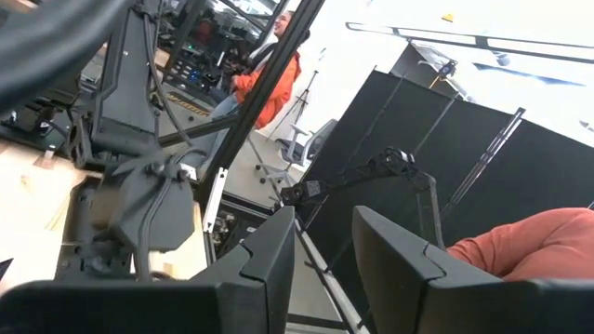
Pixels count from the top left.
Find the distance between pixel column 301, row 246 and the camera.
Around 2.81 metres.
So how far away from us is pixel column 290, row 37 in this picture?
Around 0.62 metres.
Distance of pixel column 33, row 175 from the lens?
Around 0.51 metres.
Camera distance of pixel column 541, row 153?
Around 1.57 metres.
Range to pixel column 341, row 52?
Around 3.77 metres.
